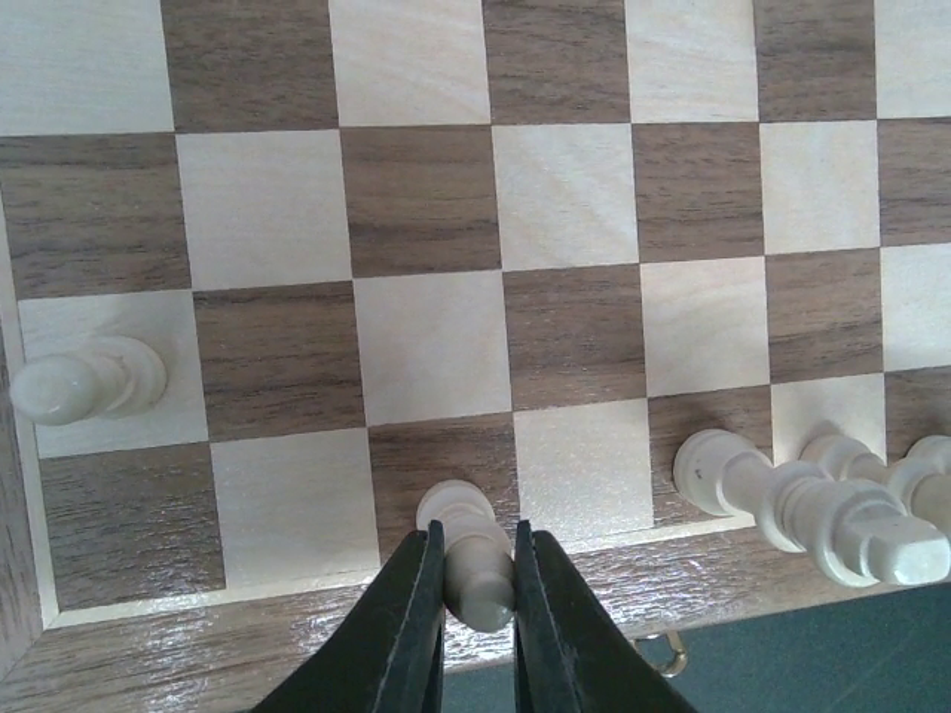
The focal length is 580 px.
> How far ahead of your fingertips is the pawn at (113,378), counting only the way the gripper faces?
1.1 centimeters forward.
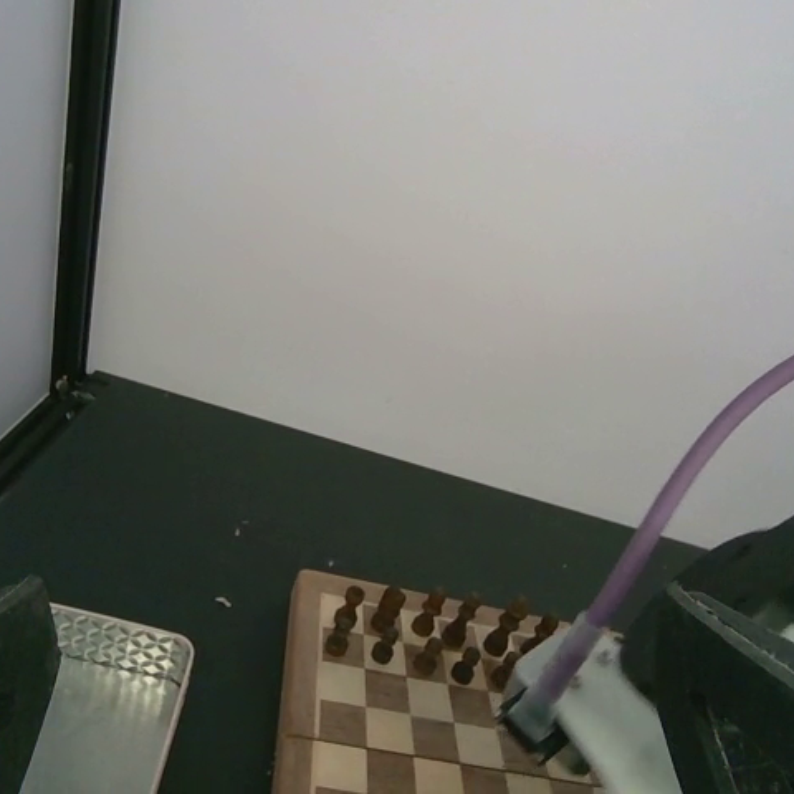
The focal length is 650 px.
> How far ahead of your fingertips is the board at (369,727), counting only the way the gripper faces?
20.8 centimeters forward.
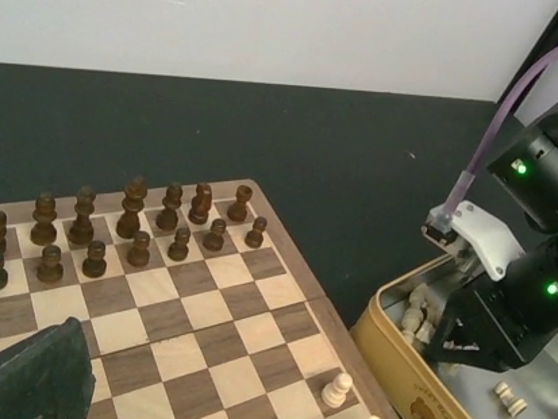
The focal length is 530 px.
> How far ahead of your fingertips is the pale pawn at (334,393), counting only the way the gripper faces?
18.6 centimeters forward.
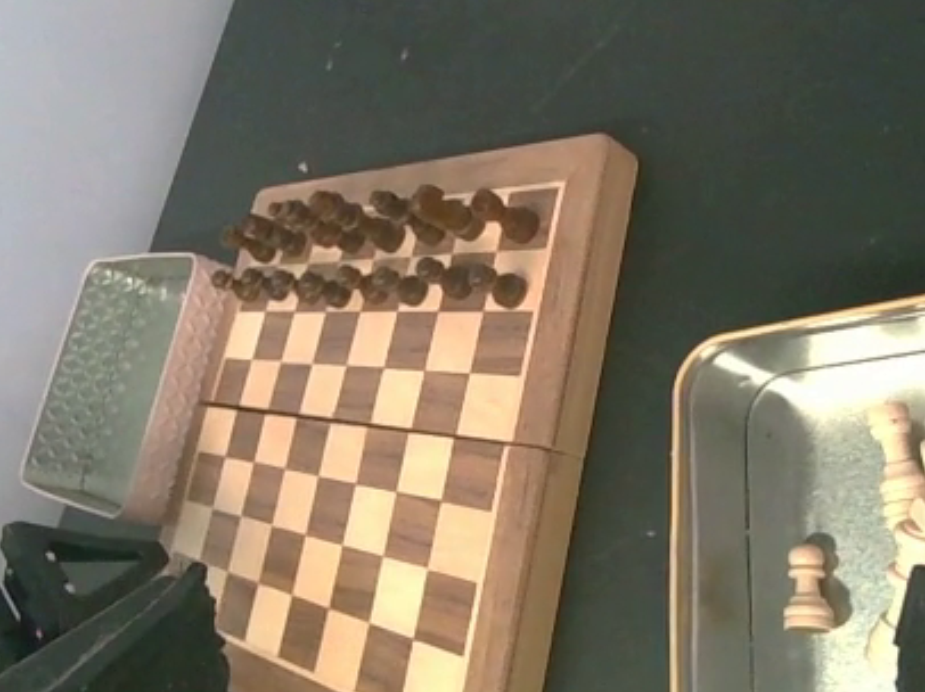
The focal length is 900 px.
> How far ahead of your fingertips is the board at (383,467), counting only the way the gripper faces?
27.6 centimeters forward.
